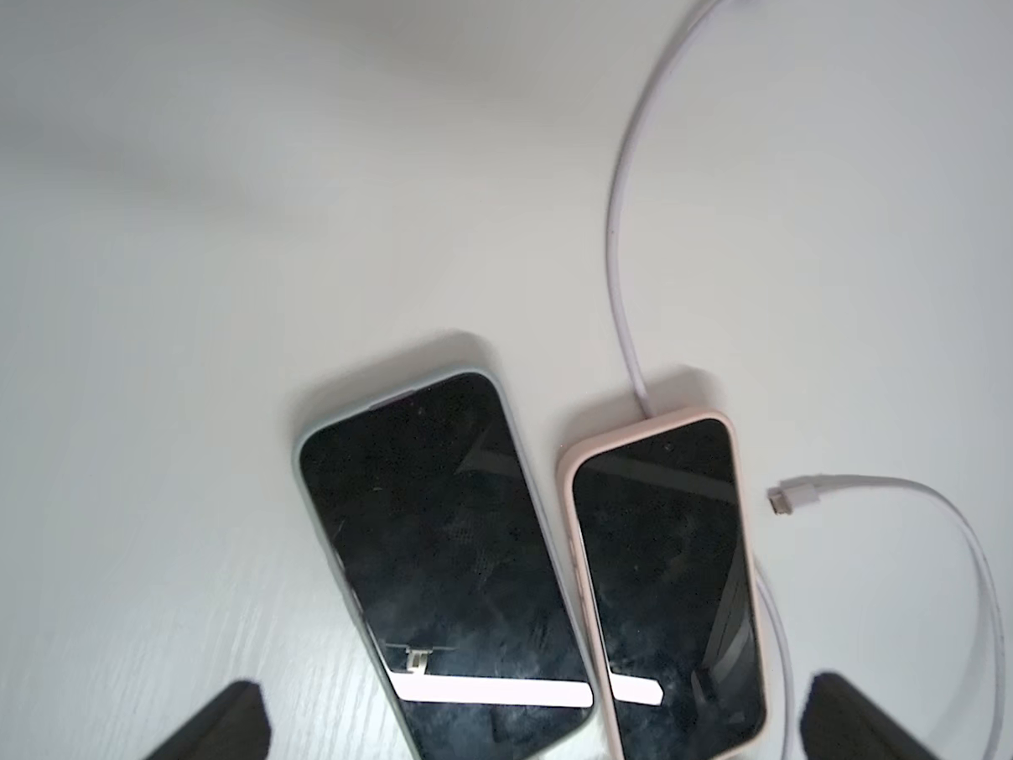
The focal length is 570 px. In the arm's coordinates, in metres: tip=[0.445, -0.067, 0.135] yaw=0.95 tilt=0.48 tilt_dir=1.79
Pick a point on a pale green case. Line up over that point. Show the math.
Pale green case: at (446, 580)
Spot straight below the gripper: (436, 491)
Offset right in the picture ≈ 0.002 m
Offset up in the picture ≈ -0.033 m
Picture right, in the arm's axes = (cos(yaw), sin(yaw)) = (cos(0.95), sin(0.95)) = (0.582, 0.813)
Picture up, in the arm's axes = (-sin(yaw), cos(yaw)) = (-0.813, 0.582)
Move = offset right · picture right + offset up · picture up = 0.002 · (0.582, 0.813) + (-0.033) · (-0.813, 0.582) = (0.028, -0.018) m
Goal = tip + move = (0.445, -0.067) + (0.028, -0.018) = (0.473, -0.085) m
Length of the move = √(0.028² + (-0.018)²) = 0.033 m
Lined up to begin with (within 0.02 m)? 0.033 ≥ 0.02, so no
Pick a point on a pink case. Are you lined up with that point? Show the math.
Pink case: at (664, 596)
Spot straight below the gripper: (436, 491)
Offset right in the picture ≈ 0.093 m
Offset up in the picture ≈ -0.053 m
Picture right, in the arm's axes = (cos(yaw), sin(yaw)) = (cos(0.95), sin(0.95)) = (0.582, 0.813)
Picture up, in the arm's axes = (-sin(yaw), cos(yaw)) = (-0.813, 0.582)
Move = offset right · picture right + offset up · picture up = 0.093 · (0.582, 0.813) + (-0.053) · (-0.813, 0.582) = (0.097, 0.045) m
Goal = tip + move = (0.445, -0.067) + (0.097, 0.045) = (0.542, -0.022) m
Length of the move = √(0.097² + 0.045²) = 0.107 m
Lined up (within 0.02 m)? 0.107 ≥ 0.02, so no
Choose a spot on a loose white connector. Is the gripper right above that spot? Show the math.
Loose white connector: at (781, 504)
Spot straight below the gripper: (436, 491)
Offset right in the picture ≈ 0.158 m
Offset up in the picture ≈ -0.025 m
Picture right, in the arm's axes = (cos(yaw), sin(yaw)) = (cos(0.95), sin(0.95)) = (0.582, 0.813)
Picture up, in the arm's axes = (-sin(yaw), cos(yaw)) = (-0.813, 0.582)
Move = offset right · picture right + offset up · picture up = 0.158 · (0.582, 0.813) + (-0.025) · (-0.813, 0.582) = (0.112, 0.114) m
Goal = tip + move = (0.445, -0.067) + (0.112, 0.114) = (0.557, 0.047) m
Length of the move = √(0.112² + 0.114²) = 0.160 m
Lined up (within 0.02 m)? 0.160 ≥ 0.02, so no
